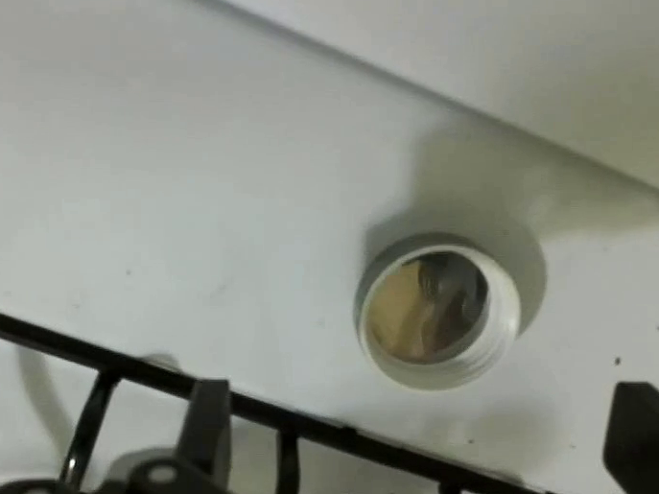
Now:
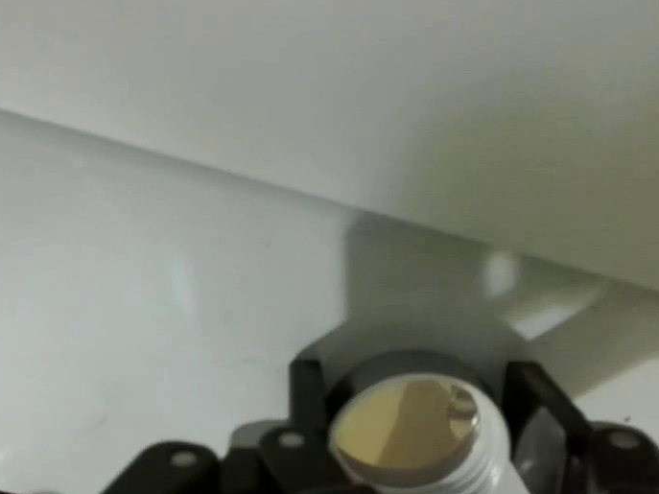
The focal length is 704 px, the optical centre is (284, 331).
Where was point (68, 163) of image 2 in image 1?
[237, 49]
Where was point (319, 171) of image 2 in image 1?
[440, 76]
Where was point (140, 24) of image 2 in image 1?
out of view
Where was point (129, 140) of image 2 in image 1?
[291, 34]
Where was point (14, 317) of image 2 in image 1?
[165, 184]
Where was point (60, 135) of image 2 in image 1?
[235, 25]
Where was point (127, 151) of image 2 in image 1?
[286, 44]
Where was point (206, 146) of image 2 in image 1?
[353, 45]
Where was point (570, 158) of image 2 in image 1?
[640, 85]
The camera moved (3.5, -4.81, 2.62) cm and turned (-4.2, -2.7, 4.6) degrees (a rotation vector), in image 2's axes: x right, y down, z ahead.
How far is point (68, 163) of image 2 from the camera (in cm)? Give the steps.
In image 1: (237, 49)
Lens distortion: small
Without the rotation = (237, 49) rotated by (4.2, 2.7, -4.6) degrees = (244, -8)
Shift in x = 244 − 68 = 176 px
Pixels from centre = 244 − 284 = -40 px
Depth = (focal length × move right − pixels from centre × move ahead) / shift = (704 × 3.5 − (-40) × 2.62) / 176 = (2464 − (-104.8)) / 176 = 2568.8 / 176 = 14.6 cm
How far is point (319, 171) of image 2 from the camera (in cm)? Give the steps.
In image 1: (440, 76)
Lens distortion: small
Without the rotation = (440, 76) rotated by (4.2, 2.7, -4.6) degrees = (457, -1)
Shift in y = -1 − 171 = -172 px
Pixels from centre = -1 − 331 = -332 px
Depth = (focal length × move down − pixels from centre × move ahead) / shift = (704 × (-4.81) − (-332) × 2.62) / (-172) = (-3386.24 − (-869.84)) / (-172) = -2516.4 / (-172) = 14.6 cm
